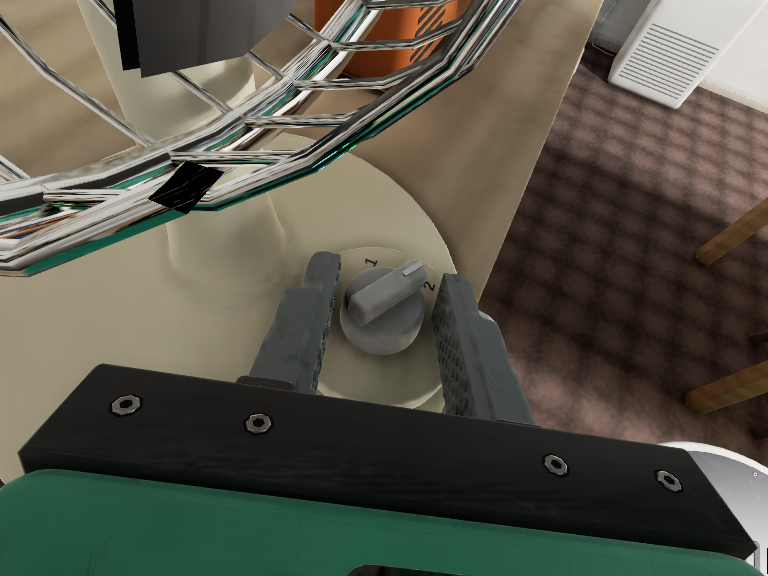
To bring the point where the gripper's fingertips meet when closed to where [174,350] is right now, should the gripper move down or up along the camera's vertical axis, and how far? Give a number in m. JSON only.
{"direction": "down", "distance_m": 0.023}

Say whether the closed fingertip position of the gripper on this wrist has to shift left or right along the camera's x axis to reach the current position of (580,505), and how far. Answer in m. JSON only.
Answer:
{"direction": "right", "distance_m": 0.029}

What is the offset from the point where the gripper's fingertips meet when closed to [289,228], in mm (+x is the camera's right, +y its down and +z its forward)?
(-42, -24, 18)

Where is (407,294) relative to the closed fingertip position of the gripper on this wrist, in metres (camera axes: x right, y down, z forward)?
(0.007, 0.003, -0.010)

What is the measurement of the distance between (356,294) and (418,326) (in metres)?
0.028

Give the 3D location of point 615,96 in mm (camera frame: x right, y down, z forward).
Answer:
(982, -812, 1823)

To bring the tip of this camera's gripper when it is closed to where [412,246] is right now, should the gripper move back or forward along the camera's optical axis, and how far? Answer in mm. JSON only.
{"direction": "forward", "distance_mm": 46}

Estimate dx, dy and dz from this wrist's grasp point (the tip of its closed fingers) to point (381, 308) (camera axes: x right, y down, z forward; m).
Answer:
(-0.002, 0.008, -0.018)

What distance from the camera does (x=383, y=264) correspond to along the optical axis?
0.184m

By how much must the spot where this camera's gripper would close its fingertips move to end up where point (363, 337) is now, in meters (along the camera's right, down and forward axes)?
(-0.009, 0.019, -0.011)

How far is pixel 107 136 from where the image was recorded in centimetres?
24.5

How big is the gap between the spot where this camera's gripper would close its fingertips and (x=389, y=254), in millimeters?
26

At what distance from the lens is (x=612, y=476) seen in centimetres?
7.4

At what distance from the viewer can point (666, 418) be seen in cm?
109.2

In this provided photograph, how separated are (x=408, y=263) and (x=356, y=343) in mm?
36

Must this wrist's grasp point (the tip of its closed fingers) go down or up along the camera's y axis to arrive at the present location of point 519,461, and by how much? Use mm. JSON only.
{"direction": "down", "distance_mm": 30}

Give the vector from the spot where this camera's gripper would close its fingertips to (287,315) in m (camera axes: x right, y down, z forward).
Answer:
(-0.028, 0.008, -0.047)

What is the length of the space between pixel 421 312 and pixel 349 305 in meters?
0.028

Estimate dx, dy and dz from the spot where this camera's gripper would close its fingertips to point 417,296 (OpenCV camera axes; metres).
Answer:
(0.011, 0.004, -0.005)

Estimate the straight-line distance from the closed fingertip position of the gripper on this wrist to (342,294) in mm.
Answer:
20
